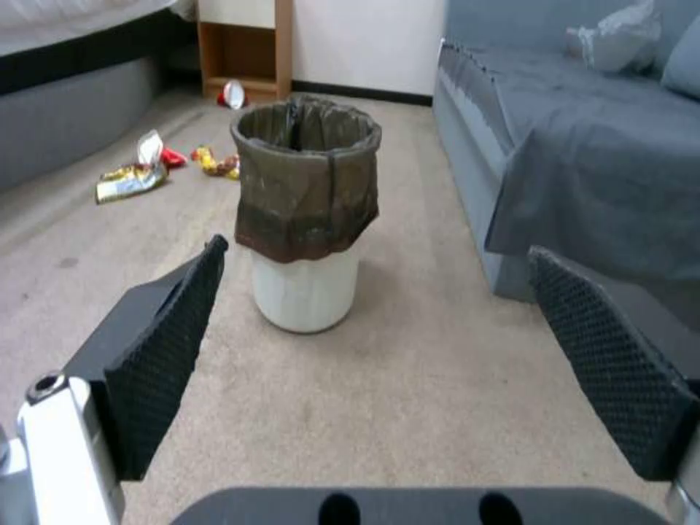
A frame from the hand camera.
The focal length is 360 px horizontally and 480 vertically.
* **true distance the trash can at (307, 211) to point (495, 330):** 402 mm.
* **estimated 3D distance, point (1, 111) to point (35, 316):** 535 mm.
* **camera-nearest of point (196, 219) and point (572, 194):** Point (572, 194).
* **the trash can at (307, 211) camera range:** 515 mm.
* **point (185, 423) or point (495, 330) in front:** Point (185, 423).
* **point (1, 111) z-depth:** 852 mm.
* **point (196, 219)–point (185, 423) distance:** 483 mm.
